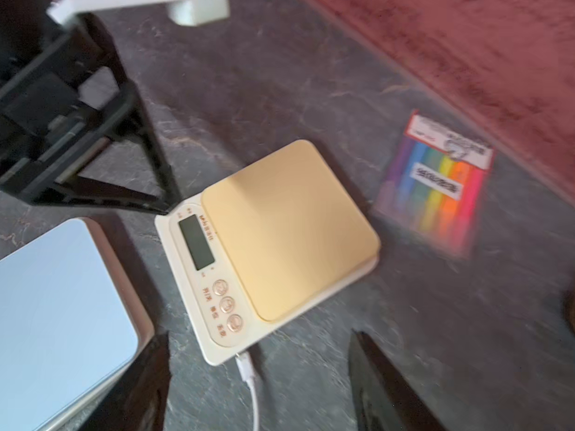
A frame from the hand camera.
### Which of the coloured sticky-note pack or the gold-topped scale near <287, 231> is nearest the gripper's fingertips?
the gold-topped scale

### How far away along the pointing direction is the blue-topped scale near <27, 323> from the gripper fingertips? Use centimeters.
10.6 centimetres

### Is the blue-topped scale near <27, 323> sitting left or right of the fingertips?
left

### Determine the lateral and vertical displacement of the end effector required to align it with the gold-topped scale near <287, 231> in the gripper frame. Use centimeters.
right 2.8 centimetres, then down 8.0 centimetres

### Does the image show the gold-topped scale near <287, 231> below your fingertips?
no

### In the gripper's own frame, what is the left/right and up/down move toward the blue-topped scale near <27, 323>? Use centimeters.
left 17.8 centimetres, then down 11.6 centimetres

